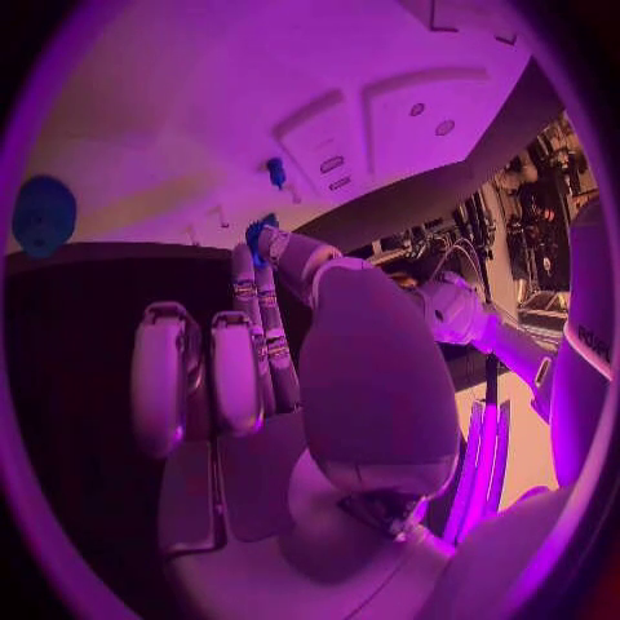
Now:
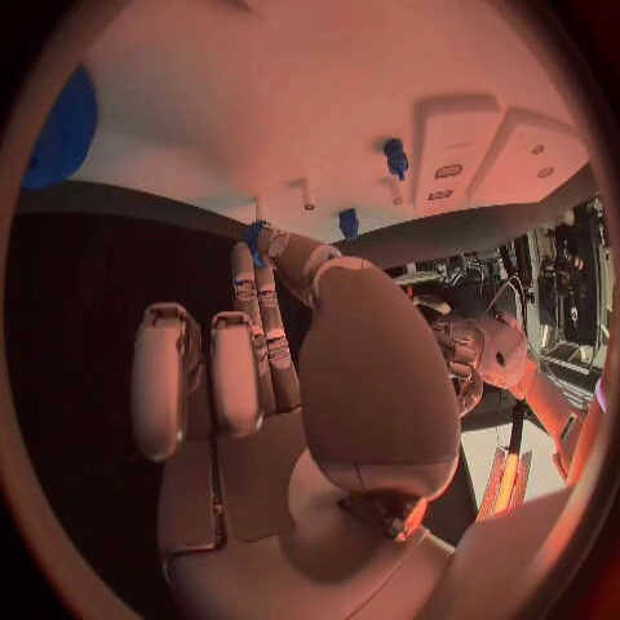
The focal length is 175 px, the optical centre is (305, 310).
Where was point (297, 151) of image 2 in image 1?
[205, 192]
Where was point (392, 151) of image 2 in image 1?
[273, 168]
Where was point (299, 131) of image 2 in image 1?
[200, 181]
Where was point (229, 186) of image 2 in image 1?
[169, 224]
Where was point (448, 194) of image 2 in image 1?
[348, 180]
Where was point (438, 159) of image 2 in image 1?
[316, 159]
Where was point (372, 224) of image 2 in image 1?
[297, 220]
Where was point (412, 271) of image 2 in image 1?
[378, 251]
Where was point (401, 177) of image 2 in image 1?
[280, 187]
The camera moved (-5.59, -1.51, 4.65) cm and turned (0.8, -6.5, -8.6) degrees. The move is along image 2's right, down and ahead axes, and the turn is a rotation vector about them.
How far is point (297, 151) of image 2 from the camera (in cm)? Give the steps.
Match in image 1: (205, 192)
Lens distortion: too large to triangulate
Estimated depth ≈ 9.1 cm
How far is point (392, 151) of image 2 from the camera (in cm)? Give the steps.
Match in image 1: (273, 168)
Lens distortion: too large to triangulate
Estimated depth ≈ 8.7 cm
